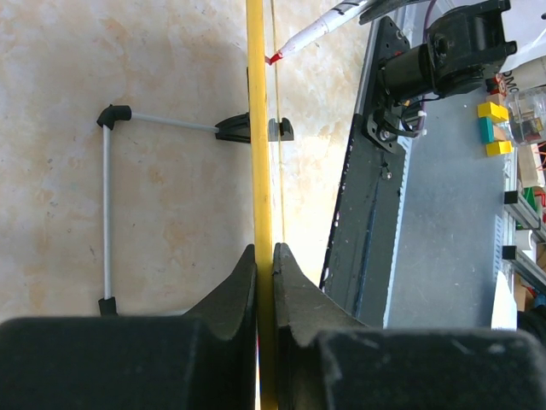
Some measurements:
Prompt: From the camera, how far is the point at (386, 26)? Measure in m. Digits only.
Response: 0.527

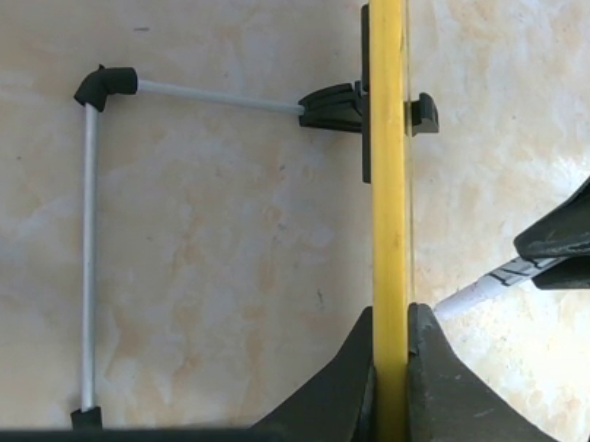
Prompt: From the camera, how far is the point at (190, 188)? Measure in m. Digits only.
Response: 0.288

